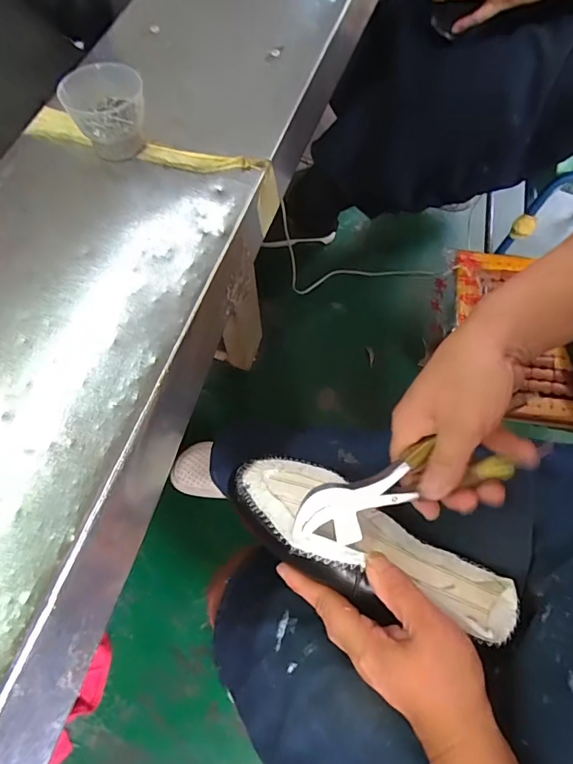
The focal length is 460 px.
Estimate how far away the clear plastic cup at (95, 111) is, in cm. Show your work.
Opposite edges: (110, 62), (110, 161)
Actual span ≈ 8.4 cm
Span in the image = 161 − 62 = 99 px
Depth = focal length × actual span / span in the image = 460 × 8.4 / 99 = 39.0 cm
